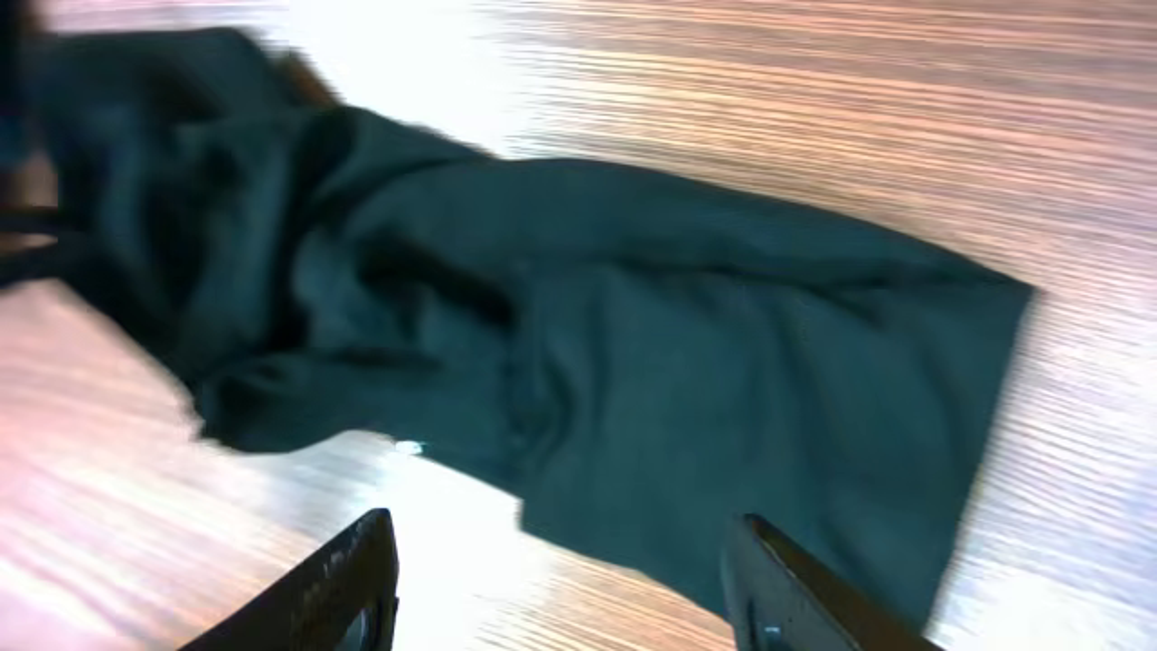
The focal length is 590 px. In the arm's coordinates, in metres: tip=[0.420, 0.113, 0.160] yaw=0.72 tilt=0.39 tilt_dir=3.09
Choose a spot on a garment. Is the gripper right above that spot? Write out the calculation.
Garment: at (673, 349)
Going straight down, the gripper lands at: (679, 353)
Gap right in the image ≈ -0.002 m
Gap up in the image ≈ 0.001 m
Image right, in the arm's axes = (cos(yaw), sin(yaw)) = (cos(0.72), sin(0.72)) = (0.752, 0.659)
Image up, in the arm's axes = (-sin(yaw), cos(yaw)) = (-0.659, 0.752)
Move = gap right × image right + gap up × image up = -0.002 × (0.752, 0.659) + 0.001 × (-0.659, 0.752) = (-0.002, -0.001) m
Target = tip + move = (0.420, 0.113) + (-0.002, -0.001) = (0.418, 0.112) m
Length of the move = √((-0.002)² + (-0.001)²) = 0.002 m
Lined up (within 0.02 m)? 0.002 < 0.02, so yes
